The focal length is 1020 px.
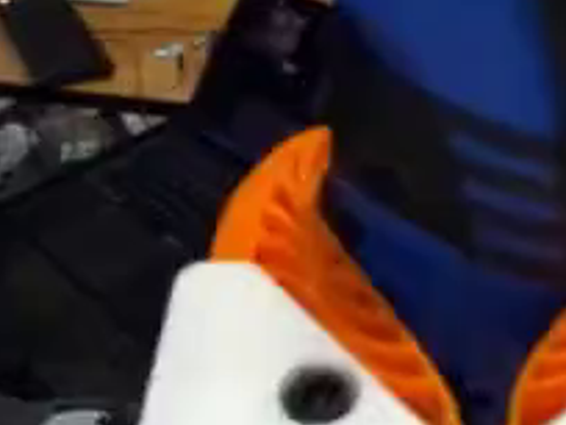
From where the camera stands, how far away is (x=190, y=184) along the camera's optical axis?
123.2 centimetres

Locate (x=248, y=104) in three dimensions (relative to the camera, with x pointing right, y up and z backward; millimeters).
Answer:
(-42, 139, -1311)

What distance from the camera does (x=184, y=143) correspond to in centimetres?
131.8

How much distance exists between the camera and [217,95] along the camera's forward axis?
1364 millimetres

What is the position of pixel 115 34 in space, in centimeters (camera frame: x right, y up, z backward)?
(-31.1, 33.8, -197.3)

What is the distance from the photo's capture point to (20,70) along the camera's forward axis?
1.82m

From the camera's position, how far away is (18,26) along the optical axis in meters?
1.96

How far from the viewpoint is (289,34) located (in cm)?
125.0

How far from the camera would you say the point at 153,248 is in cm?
115.3

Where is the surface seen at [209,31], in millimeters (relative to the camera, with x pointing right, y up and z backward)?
(-138, 348, -1976)

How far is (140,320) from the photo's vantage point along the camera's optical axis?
1056 mm

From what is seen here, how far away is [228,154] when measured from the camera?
4.210ft
